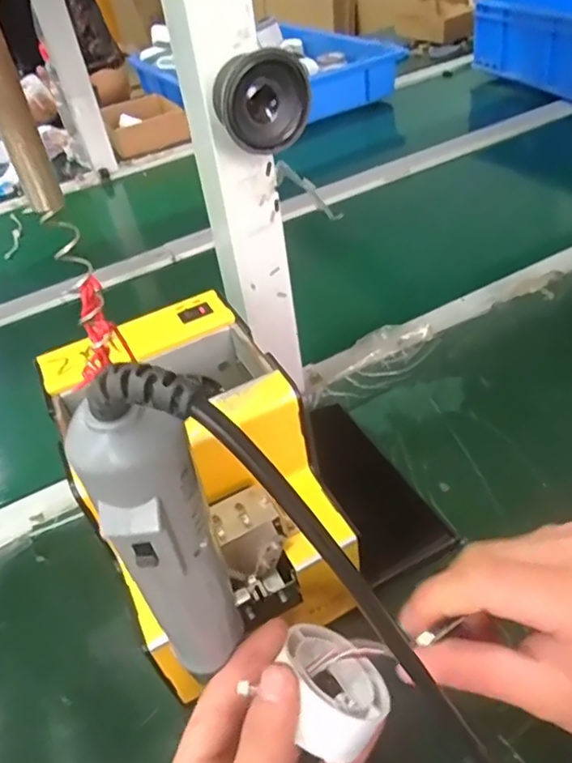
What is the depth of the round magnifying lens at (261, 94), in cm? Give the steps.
Edges: (262, 47), (262, 154)
Real size ≈ 6.2 cm
Size in pixels = 154 − 47 = 107 px
Focal length ≈ 600 px
Distance = focal length × real size ÷ size in pixels = 600 × 6.2 ÷ 107 = 34.8 cm
